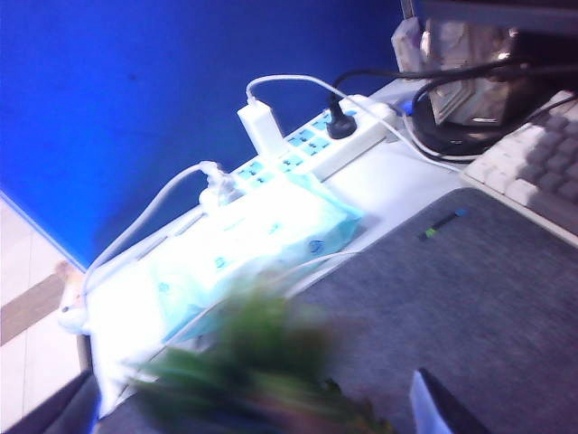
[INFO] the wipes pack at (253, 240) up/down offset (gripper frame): Down: 6.2 inches.
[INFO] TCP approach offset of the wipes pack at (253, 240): 11.0 inches.
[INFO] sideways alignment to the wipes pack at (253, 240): Left: 1.5 inches.
